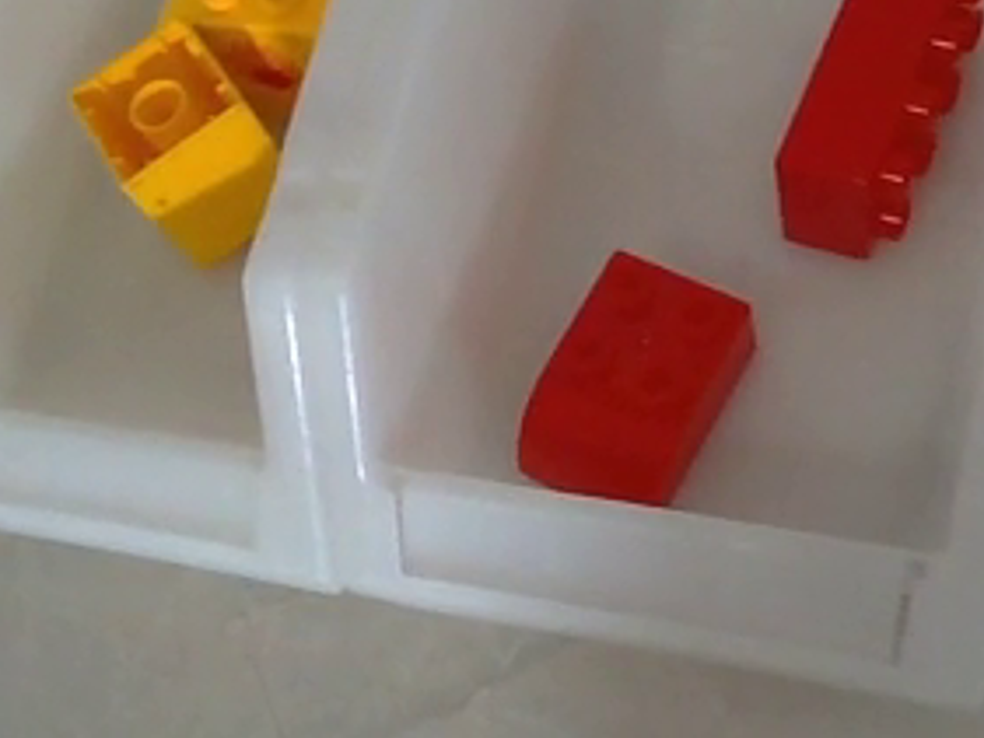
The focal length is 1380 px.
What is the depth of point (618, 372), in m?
0.271
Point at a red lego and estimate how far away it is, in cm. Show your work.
Location: (856, 155)
Edge pixels: (816, 58), (950, 111)
Size in pixels = √((950 - 816)² + (111 - 58)²) = 144 px
True size ≈ 2.8 cm
Depth = focal length × true size / size in pixels = 1380 × 2.8 / 144 = 26.8 cm
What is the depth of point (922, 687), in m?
0.230
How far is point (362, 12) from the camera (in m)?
0.246
